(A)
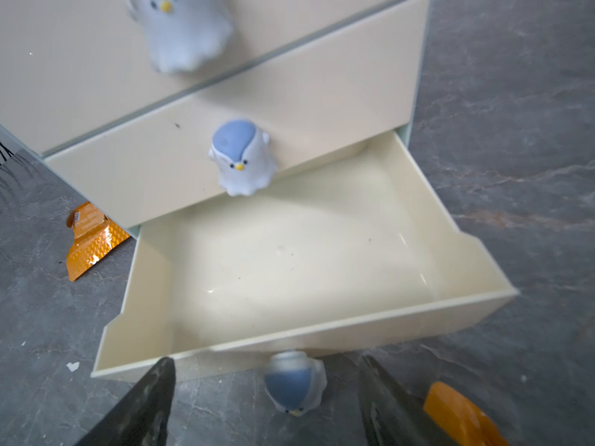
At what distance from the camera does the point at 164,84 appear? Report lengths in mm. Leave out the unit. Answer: 92
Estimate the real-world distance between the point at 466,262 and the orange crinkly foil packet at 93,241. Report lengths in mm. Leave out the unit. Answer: 270
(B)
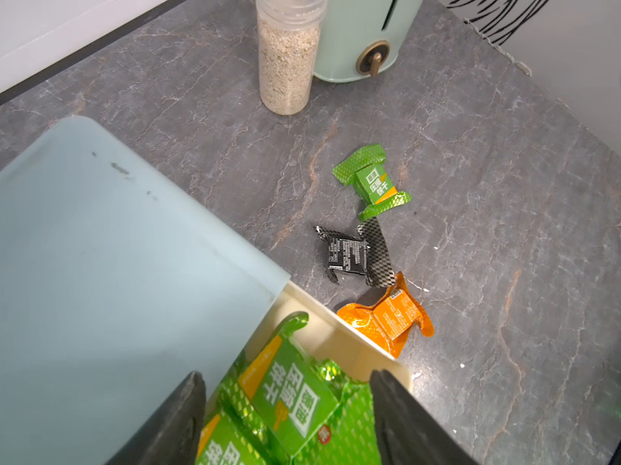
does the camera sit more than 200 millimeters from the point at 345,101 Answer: Yes.
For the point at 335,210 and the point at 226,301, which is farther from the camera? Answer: point at 335,210
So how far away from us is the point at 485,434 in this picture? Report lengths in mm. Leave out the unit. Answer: 272
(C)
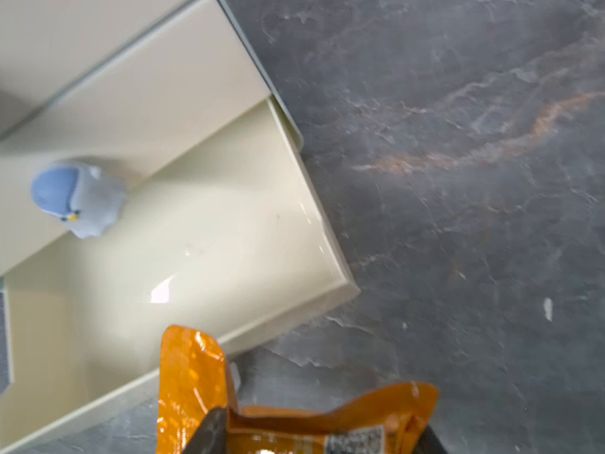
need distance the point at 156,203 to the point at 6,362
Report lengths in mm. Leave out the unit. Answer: 140
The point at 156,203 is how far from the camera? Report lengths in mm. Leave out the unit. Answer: 228
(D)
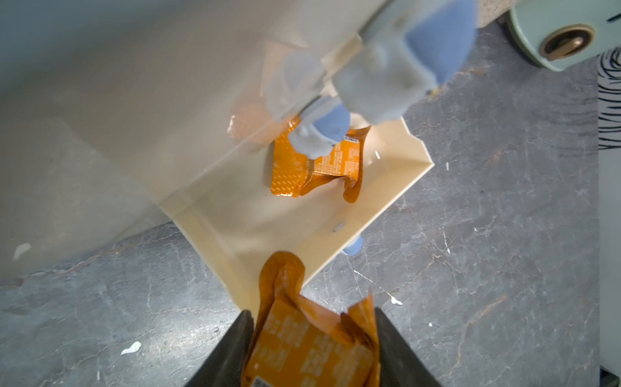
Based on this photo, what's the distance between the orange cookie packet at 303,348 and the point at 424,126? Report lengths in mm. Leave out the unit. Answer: 237
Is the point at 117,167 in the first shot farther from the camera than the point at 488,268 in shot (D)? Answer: No.
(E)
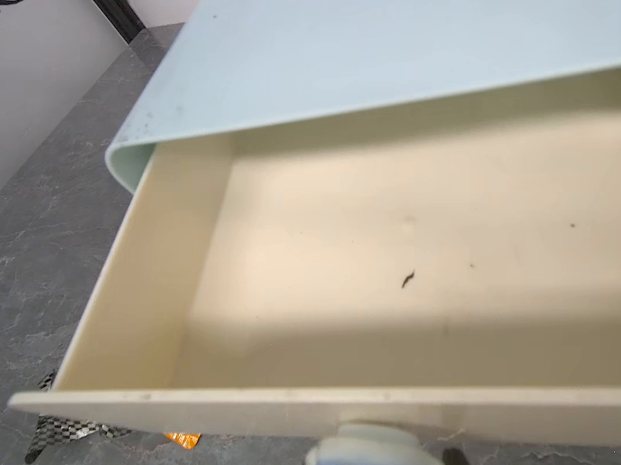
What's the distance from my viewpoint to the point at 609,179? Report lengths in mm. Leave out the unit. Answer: 106
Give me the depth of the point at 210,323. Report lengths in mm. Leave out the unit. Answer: 144
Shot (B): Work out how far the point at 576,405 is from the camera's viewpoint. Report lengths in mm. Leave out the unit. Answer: 295
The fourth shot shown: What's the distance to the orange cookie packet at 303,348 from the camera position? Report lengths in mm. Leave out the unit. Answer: 73
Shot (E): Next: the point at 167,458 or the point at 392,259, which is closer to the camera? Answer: point at 392,259
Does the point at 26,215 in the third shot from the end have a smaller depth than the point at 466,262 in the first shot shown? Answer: No.
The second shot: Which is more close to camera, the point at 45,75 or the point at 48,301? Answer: point at 48,301
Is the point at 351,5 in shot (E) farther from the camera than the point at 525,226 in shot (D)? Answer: No.
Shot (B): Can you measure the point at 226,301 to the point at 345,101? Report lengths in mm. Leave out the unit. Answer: 317
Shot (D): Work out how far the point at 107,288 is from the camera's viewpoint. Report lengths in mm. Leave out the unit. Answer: 144
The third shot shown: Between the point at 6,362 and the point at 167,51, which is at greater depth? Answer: point at 6,362
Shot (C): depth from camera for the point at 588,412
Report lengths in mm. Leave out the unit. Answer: 145
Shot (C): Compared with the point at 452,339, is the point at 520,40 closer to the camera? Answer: No.
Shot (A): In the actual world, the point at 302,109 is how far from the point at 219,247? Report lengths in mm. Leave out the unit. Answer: 112
